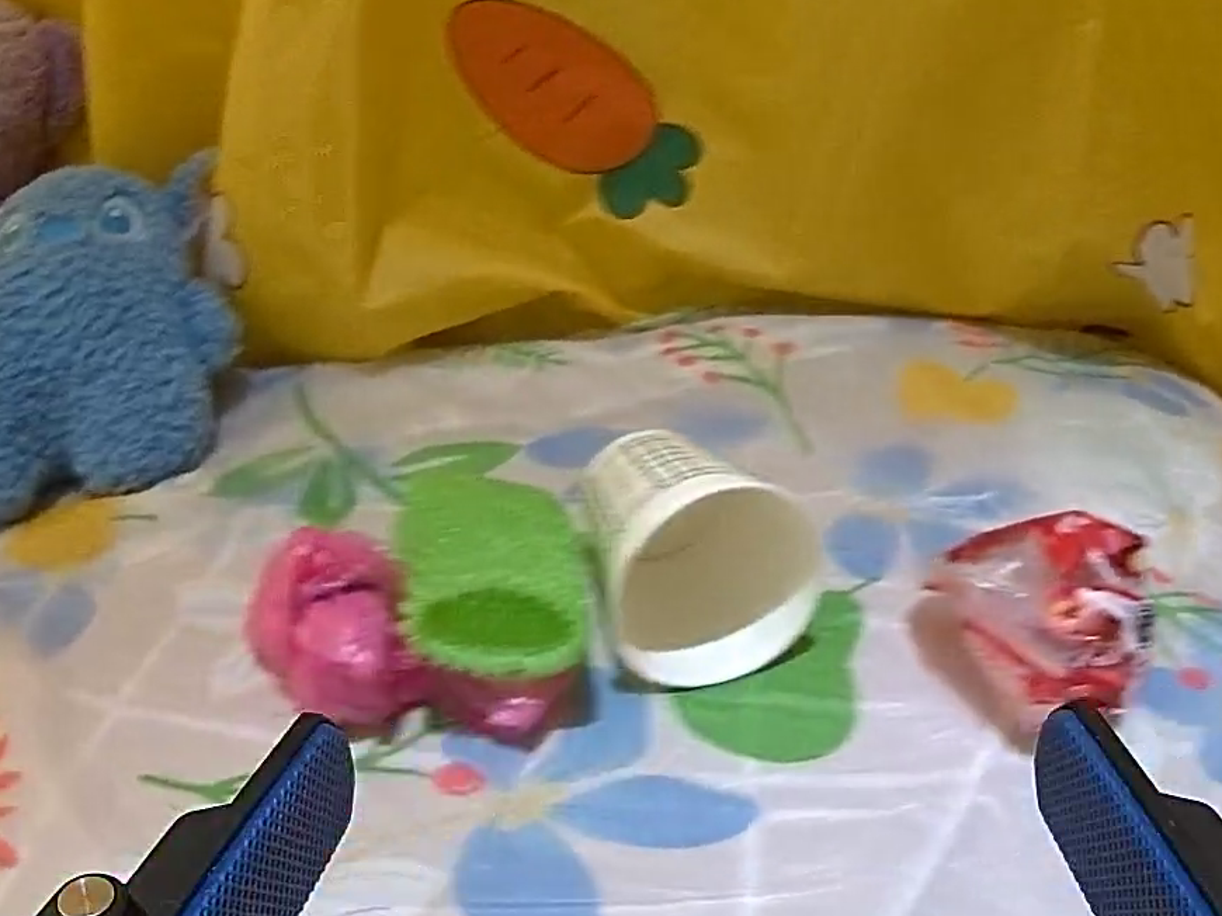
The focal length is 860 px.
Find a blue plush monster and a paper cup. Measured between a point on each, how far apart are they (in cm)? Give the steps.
Blue plush monster: at (76, 347), depth ≈ 32.4 cm
Paper cup: at (708, 557), depth ≈ 25.1 cm
Offset in the image plane ≈ 30.8 cm
Depth offset = 32.4 - 25.1 = 7.3 cm
Distance = sqrt(offset in the image plane^2 + depth offset^2) = sqrt(30.8^2 + 7.3^2) = 31.7 cm
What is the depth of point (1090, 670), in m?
0.23
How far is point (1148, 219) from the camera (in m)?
0.39
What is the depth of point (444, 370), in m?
0.43
